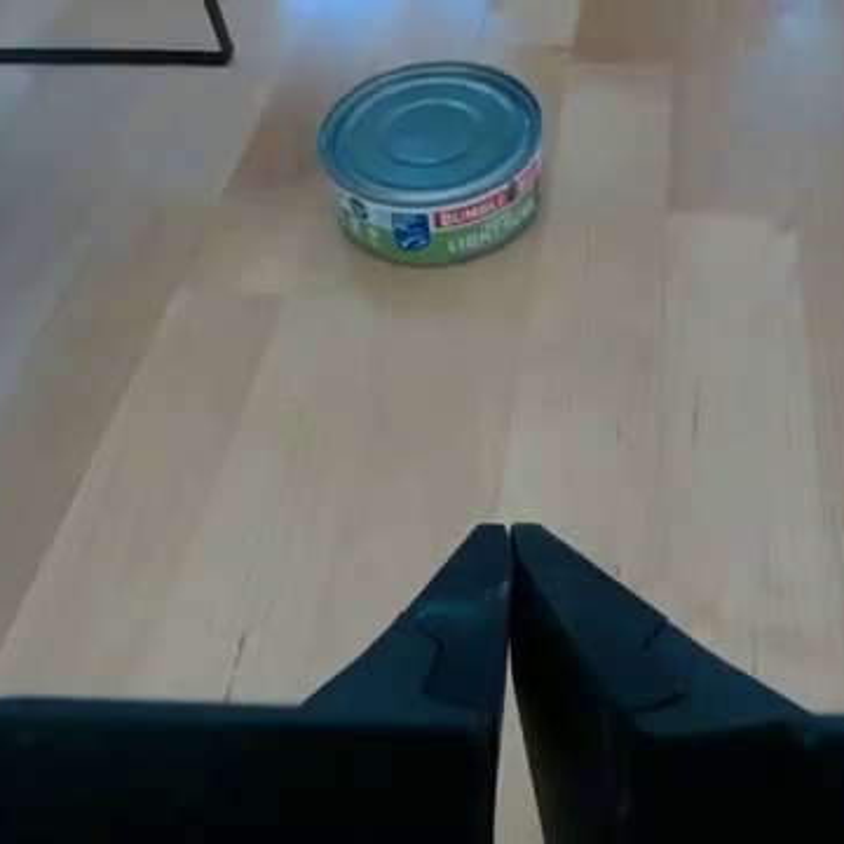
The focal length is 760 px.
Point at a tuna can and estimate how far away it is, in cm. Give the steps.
Position in the image: (430, 160)
Endpoints: (322, 164), (540, 164)
Size in the image = 540 - 322 = 218 px
Physical size ≈ 7.9 cm
Distance from the camera = focal length · physical size / size in the image = 760 · 7.9 / 218 = 27.5 cm
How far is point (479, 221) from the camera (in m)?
0.269
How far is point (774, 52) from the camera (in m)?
0.329
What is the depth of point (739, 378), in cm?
23.8
